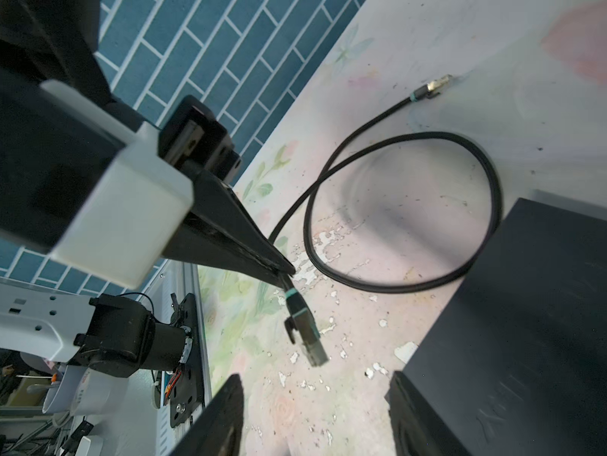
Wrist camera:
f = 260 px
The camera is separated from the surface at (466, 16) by 12.1 in.
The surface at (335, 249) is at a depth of 11.7 in.
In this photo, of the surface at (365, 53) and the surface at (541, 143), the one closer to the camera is the surface at (541, 143).
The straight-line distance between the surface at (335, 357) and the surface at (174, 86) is 21.0 in.
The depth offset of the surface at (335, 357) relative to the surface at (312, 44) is -12.9 in.
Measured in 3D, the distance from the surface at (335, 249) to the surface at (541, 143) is 7.9 in.
